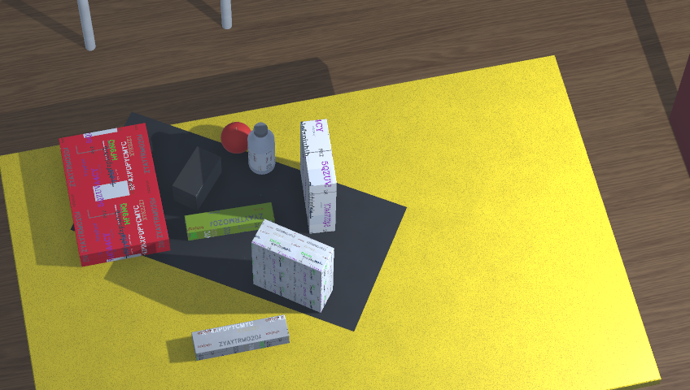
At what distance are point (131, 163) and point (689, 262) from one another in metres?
1.64

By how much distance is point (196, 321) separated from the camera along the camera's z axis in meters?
4.04

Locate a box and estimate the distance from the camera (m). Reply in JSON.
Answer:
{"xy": [292, 266], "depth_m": 3.928}

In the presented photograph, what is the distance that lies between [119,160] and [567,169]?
3.185 feet

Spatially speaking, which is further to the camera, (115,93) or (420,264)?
(115,93)

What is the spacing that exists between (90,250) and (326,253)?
0.52 m

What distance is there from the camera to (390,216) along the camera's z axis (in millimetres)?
4172

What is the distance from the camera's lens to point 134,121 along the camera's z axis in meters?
4.28

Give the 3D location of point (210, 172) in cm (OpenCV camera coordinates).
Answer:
(-28.6, -4.8, 414.0)

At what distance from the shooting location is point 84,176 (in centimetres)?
414.5

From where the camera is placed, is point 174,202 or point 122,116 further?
point 122,116

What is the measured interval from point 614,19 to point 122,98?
1.38m

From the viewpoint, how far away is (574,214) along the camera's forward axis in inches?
164.71

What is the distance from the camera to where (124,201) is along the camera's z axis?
411.8 centimetres

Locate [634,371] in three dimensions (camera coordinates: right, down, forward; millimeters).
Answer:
(596, 364, 4008)

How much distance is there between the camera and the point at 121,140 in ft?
13.75

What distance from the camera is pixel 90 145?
4.18m
